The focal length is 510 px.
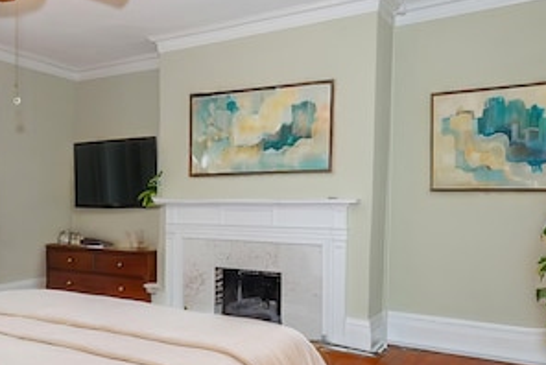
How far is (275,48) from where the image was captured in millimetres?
4406

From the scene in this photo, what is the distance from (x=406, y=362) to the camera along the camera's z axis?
3782 millimetres

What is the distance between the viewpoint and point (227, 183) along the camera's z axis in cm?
454

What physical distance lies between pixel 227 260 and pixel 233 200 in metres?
0.53

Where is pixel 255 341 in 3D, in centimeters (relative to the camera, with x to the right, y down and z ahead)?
(-6, 53, 168)

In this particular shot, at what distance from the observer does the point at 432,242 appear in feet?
13.9

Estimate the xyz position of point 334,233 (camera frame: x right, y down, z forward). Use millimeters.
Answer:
(440, 396, 4042)

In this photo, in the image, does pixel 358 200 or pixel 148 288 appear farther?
pixel 148 288

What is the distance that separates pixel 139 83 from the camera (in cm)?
546

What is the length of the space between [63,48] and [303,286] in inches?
130

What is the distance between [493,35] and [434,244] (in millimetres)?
1574

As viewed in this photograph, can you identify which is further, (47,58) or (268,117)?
(47,58)

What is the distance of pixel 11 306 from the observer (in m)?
2.01

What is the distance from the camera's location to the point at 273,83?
4.37 metres

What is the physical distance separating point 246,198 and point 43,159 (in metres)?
2.48

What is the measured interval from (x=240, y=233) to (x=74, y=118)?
2.73 m

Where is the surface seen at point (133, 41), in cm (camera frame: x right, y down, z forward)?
(-136, -135, 488)

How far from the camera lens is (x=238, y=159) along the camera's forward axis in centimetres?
448

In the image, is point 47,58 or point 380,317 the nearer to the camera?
point 380,317

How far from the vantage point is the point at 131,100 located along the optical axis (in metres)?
5.48

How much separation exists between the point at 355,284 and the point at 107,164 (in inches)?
115
